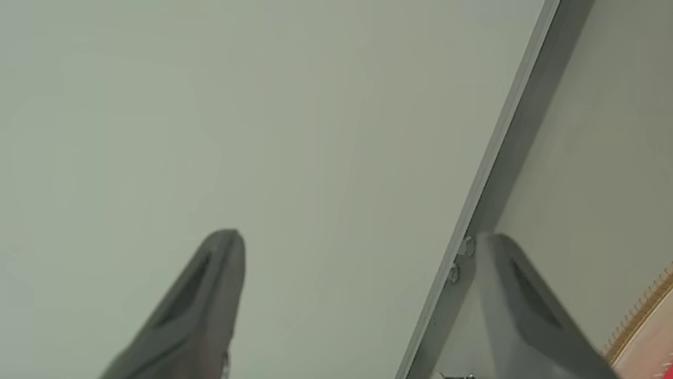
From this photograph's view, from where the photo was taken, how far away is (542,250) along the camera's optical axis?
81.0 centimetres

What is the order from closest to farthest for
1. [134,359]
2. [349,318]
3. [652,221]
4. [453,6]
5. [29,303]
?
[134,359]
[652,221]
[453,6]
[29,303]
[349,318]

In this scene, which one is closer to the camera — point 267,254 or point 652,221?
point 652,221

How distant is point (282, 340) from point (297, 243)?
0.195 metres

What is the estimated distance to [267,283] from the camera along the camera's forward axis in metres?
0.902

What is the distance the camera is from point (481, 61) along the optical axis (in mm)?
778

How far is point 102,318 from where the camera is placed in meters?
0.886

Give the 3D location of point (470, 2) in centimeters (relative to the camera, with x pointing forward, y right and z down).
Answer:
(73.6, 16.7, -23.4)

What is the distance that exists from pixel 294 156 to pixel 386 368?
1.499 ft

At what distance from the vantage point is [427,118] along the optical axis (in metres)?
0.807

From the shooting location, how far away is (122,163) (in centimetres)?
77.1

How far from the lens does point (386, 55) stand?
2.475ft

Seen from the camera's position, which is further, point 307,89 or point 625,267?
point 307,89

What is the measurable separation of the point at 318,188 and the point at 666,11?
478mm

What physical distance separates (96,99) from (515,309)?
72.5 centimetres

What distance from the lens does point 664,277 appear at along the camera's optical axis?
1.399 ft

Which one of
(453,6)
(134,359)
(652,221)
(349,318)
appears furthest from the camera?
(349,318)

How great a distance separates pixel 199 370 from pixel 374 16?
690 millimetres

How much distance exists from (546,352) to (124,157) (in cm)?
75.4

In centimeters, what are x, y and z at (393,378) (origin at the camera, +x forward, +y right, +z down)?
(105.2, 10.3, 34.2)

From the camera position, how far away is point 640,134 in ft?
2.170

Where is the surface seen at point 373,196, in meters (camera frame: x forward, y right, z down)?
(0.855, 0.054, 0.011)

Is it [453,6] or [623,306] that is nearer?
[623,306]
